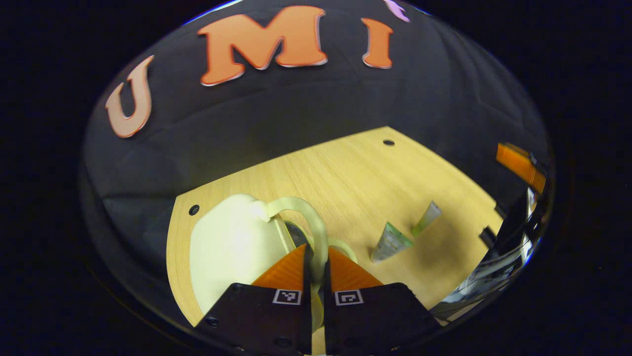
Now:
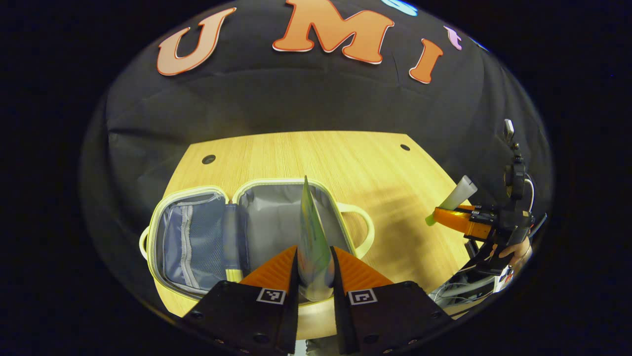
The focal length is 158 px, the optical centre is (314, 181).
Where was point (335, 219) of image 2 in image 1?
hidden
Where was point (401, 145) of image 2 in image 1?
[383, 141]
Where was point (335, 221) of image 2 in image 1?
hidden
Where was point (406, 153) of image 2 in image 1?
[391, 148]
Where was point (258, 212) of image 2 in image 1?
hidden
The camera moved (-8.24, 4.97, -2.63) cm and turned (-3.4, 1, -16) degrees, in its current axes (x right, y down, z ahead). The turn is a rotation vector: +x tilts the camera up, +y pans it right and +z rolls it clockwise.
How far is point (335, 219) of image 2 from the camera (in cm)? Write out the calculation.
Same point in image 1: hidden, so can't triangulate
Depth by eye ≈ 33.4 cm
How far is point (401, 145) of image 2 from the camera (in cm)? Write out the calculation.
Same point in image 1: (383, 141)
Lens distortion: too large to triangulate
Depth by eye ≈ 67.5 cm
